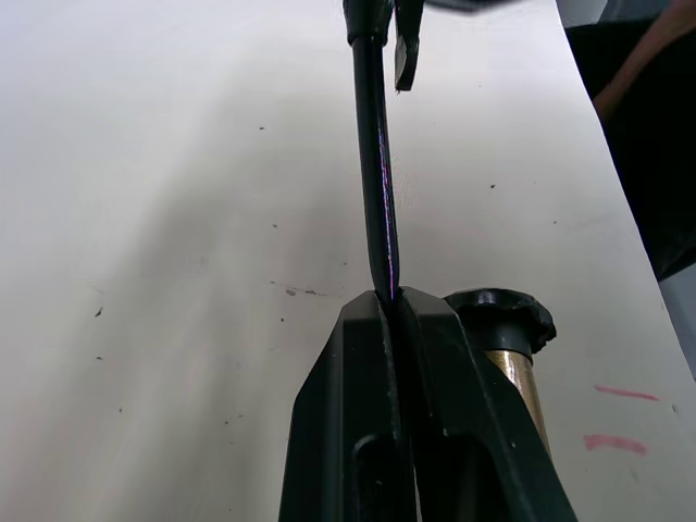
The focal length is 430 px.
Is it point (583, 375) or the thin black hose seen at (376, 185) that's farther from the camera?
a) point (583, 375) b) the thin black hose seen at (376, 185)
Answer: a
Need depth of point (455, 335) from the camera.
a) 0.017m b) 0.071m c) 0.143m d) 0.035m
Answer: b
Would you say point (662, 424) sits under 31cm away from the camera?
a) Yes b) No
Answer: a
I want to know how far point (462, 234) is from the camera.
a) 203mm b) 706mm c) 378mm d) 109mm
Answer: a
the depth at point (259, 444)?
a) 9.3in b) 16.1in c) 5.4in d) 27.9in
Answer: c
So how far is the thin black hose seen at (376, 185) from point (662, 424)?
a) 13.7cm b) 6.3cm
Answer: a
